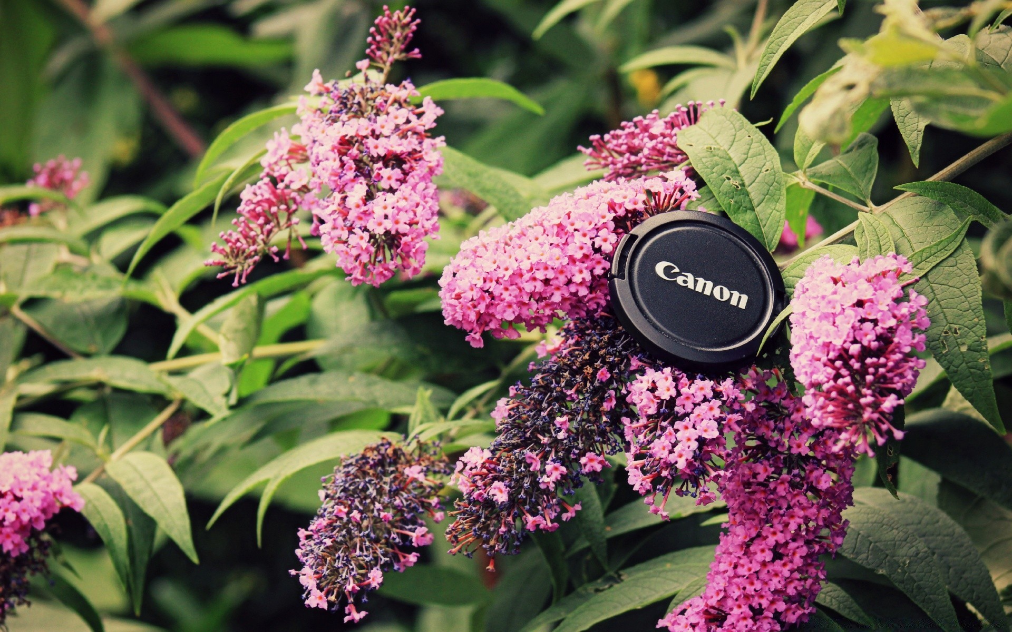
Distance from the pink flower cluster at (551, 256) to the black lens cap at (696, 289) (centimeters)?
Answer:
5.5 centimeters
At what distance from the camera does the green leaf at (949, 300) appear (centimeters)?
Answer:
35.0 centimeters
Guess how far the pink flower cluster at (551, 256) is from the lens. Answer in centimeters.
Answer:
36.6 centimeters
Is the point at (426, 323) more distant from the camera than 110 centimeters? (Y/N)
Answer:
N
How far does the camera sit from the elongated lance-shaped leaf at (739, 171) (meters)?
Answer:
0.391 meters
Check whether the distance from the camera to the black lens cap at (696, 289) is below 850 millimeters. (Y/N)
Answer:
Y
